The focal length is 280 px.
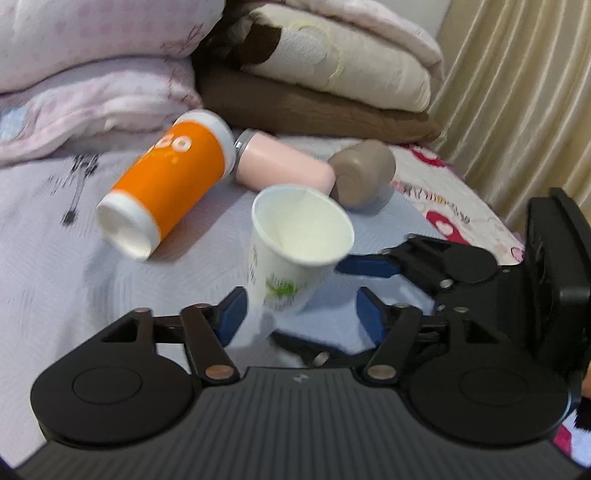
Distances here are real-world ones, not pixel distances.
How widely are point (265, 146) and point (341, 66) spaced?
297mm

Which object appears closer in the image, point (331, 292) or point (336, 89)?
point (331, 292)

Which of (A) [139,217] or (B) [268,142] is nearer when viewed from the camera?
(A) [139,217]

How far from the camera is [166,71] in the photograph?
287 millimetres

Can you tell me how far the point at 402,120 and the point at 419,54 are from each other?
0.610 feet

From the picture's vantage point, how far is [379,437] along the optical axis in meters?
0.039

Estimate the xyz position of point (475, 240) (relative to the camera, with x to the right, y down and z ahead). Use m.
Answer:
(0.351, 0.025, 0.468)

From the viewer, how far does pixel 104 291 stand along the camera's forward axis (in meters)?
0.164

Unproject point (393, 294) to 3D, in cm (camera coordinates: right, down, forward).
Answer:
(9.3, 6.6, 25.4)

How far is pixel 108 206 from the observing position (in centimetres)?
16.6

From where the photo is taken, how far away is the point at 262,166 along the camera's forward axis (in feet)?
0.936

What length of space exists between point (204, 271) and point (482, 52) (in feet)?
4.133

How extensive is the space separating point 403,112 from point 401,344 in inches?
27.16

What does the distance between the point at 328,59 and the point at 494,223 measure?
53.8 centimetres

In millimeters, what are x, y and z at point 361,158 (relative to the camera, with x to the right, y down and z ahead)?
(74, -83, 315)

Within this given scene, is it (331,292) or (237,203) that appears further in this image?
(237,203)

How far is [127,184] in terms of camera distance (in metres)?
0.177

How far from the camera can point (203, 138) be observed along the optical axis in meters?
0.231

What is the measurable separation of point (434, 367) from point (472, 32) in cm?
131.4

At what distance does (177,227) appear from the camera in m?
0.240

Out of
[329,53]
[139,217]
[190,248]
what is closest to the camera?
[139,217]

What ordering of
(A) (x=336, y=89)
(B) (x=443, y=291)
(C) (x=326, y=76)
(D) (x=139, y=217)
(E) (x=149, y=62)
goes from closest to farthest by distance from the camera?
(B) (x=443, y=291)
(D) (x=139, y=217)
(E) (x=149, y=62)
(C) (x=326, y=76)
(A) (x=336, y=89)

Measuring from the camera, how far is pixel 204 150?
230 mm
